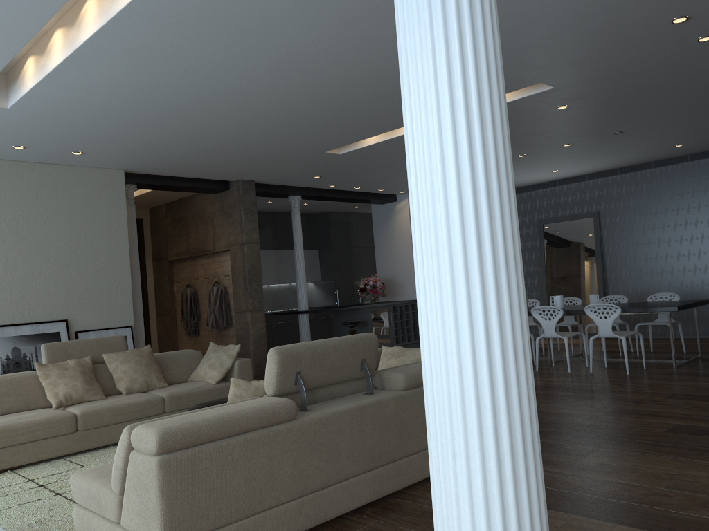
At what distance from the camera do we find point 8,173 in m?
6.95

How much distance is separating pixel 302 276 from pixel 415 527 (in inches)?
296

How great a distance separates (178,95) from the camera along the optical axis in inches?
208

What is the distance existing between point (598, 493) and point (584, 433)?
51.8 inches

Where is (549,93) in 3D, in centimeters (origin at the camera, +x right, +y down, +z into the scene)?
(193, -170, 607)

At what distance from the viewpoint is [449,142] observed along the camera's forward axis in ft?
3.04

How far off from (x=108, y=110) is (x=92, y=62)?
1.13 metres

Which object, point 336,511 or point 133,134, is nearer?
point 336,511

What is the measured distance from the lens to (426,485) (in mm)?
3704

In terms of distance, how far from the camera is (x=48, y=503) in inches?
153

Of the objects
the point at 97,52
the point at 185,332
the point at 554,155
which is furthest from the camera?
the point at 185,332

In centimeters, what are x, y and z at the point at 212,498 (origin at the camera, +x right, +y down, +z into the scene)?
(-62, 102, 268)

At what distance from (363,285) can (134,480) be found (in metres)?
8.82

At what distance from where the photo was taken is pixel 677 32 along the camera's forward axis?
473 cm

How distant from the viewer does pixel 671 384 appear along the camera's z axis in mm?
6261

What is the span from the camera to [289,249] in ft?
43.2

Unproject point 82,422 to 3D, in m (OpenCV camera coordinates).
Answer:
(-2.28, 1.32, 5.16)

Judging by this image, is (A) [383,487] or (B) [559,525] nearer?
(B) [559,525]

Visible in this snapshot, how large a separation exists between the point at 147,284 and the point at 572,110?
7.79m

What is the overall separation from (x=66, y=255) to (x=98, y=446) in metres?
2.94

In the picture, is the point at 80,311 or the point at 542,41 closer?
the point at 542,41

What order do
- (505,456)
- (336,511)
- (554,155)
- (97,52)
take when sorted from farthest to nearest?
(554,155) > (97,52) > (336,511) > (505,456)

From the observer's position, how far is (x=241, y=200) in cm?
916
